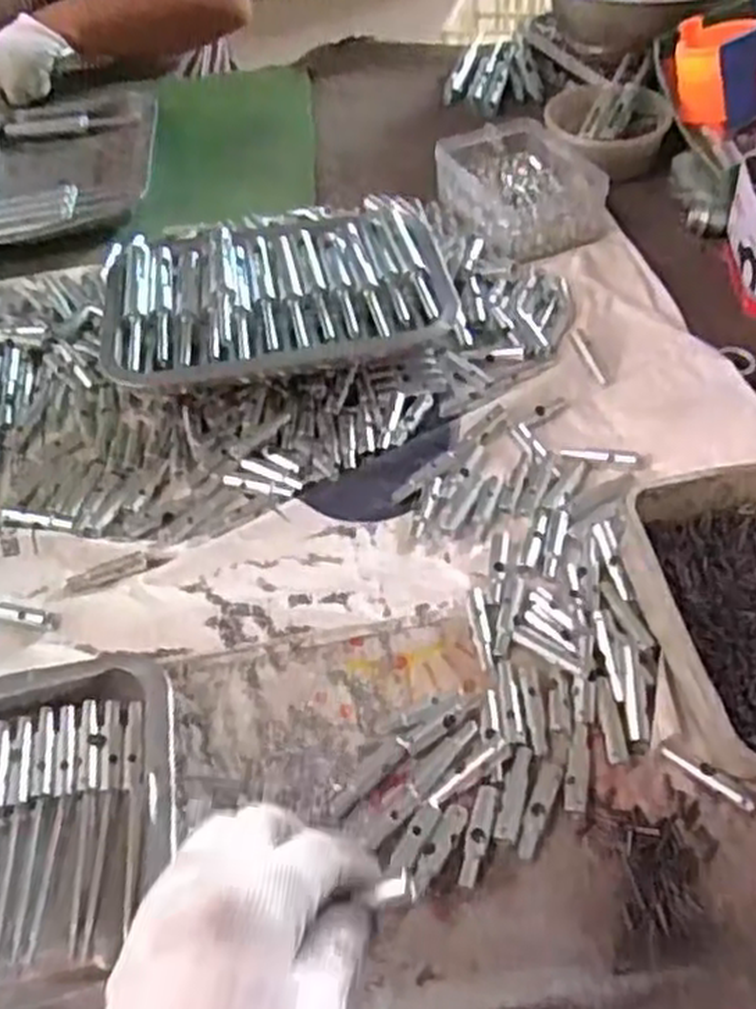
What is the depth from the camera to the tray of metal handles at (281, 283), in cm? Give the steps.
Edge pixels: (101, 326), (450, 272)
Actual size across the view ~ 27.5 cm
Size in the image = sqrt((450 - 101)**2 + (326 - 272)**2) = 353 px
Focal length ~ 890 px
Depth = focal length * actual size / size in the image = 890 * 27.5 / 353 = 69.3 cm
